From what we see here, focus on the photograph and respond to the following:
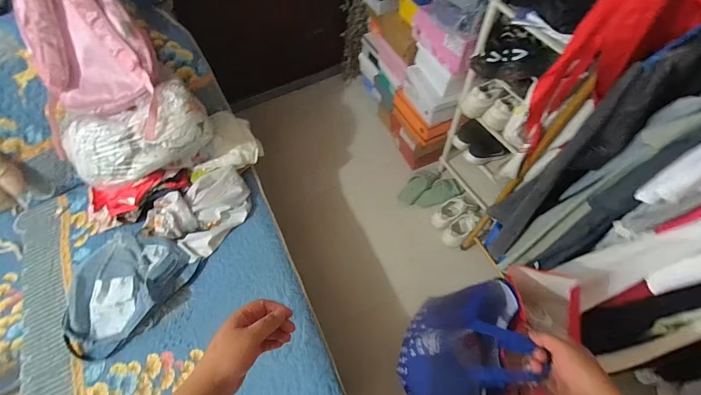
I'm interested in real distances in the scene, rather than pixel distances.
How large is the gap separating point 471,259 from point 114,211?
1442 millimetres

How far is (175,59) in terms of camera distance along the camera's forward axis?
3.873ft

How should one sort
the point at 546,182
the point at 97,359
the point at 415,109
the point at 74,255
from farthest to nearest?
the point at 415,109
the point at 74,255
the point at 97,359
the point at 546,182

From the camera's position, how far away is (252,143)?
1.31m

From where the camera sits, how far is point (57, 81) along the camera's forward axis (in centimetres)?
96.7

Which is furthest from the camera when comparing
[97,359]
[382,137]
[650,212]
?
[382,137]

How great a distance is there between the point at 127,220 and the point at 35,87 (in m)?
0.48

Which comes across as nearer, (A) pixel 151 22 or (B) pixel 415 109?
(A) pixel 151 22

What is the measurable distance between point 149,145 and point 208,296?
514 millimetres

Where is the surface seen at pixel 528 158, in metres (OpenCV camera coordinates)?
(0.502, -0.109, 0.977)

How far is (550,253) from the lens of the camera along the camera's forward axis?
3.092 ft

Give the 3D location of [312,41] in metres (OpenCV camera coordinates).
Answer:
(-0.200, -0.827, 1.831)

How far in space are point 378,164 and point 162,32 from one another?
1.06 meters

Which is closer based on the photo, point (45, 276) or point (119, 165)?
point (119, 165)

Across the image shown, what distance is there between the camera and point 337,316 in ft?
5.17

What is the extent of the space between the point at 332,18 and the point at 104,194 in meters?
1.34

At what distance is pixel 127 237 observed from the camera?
3.751ft

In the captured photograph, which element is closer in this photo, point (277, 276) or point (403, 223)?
point (277, 276)

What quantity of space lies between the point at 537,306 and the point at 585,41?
1.789ft

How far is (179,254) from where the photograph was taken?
1.12m

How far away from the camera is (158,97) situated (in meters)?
1.04

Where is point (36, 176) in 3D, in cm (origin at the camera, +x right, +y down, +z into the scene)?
(-107.4, -7.2, 118.2)

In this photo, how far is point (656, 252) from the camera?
653 millimetres
